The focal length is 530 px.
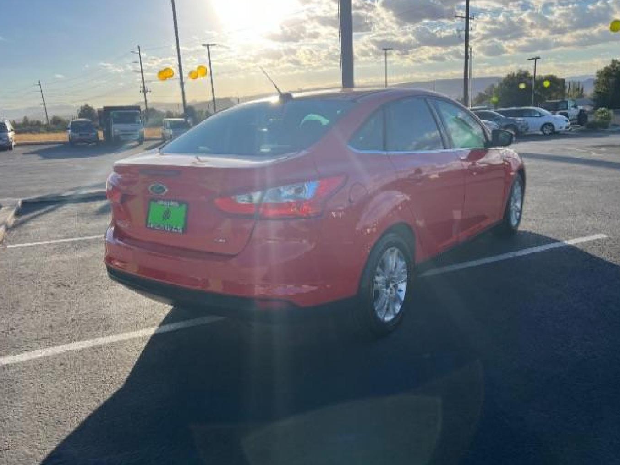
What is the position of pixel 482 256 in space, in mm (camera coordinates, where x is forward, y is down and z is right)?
(5489, 248, 1793)

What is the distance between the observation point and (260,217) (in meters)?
2.89

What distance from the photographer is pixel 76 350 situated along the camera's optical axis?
362cm

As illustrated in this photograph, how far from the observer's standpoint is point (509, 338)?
361cm

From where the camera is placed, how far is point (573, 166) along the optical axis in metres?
12.7

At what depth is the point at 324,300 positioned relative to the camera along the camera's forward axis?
3083 millimetres

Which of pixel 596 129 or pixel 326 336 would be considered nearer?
pixel 326 336

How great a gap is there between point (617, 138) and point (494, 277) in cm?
2191

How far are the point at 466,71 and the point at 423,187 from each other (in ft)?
108

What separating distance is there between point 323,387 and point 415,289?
1850 millimetres

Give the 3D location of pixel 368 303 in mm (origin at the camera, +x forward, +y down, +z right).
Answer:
(3394, 458, 378)

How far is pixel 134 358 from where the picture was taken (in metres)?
3.49

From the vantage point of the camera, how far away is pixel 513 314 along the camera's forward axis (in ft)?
13.2

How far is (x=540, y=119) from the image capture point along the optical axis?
2740cm

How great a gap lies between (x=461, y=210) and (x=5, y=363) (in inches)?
144

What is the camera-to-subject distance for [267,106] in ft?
13.2

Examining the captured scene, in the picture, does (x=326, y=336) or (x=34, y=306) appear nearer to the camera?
(x=326, y=336)

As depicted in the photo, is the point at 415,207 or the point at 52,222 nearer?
the point at 415,207

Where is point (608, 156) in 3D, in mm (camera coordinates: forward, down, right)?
(14699, -2093, 8260)

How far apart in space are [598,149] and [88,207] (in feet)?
52.0

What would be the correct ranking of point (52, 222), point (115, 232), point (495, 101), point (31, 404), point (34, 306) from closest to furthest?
point (31, 404) < point (115, 232) < point (34, 306) < point (52, 222) < point (495, 101)

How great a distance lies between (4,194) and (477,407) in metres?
11.0

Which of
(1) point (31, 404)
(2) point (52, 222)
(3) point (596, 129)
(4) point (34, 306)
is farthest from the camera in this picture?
(3) point (596, 129)
